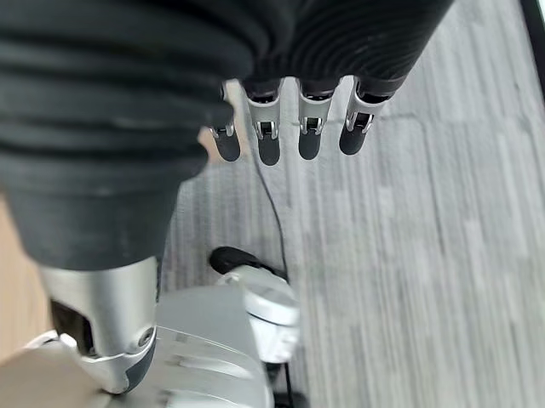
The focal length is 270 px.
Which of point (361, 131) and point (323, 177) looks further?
point (323, 177)

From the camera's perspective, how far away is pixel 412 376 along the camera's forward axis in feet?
1.897

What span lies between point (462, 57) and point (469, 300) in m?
0.616

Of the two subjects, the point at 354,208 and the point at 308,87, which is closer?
the point at 308,87

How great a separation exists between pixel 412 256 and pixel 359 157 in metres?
0.261

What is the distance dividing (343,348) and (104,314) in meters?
0.623

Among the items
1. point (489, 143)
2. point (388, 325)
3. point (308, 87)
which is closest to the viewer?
point (308, 87)

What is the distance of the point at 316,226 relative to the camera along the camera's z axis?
2.061 feet

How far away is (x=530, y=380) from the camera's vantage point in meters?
0.572

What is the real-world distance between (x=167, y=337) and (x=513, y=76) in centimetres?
99.8

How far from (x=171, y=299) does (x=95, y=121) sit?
14.6 centimetres

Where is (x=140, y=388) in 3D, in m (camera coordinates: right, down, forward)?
(-0.047, 0.068, 0.107)

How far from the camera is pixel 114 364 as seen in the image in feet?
0.263

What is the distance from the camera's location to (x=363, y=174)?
0.647m

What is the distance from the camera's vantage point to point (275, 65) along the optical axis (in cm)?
7.6

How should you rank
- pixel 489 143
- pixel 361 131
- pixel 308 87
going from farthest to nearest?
pixel 489 143 → pixel 361 131 → pixel 308 87

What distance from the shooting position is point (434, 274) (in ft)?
2.008

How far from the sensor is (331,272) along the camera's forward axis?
2.010 ft

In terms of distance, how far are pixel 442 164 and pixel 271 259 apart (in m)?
0.476

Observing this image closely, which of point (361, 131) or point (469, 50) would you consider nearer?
point (361, 131)

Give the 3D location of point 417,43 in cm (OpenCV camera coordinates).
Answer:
(4.1, -4.5, 6.9)

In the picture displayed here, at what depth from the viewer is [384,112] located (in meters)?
0.670

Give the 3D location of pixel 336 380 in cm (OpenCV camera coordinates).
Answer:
(16.8, 35.2, 57.8)
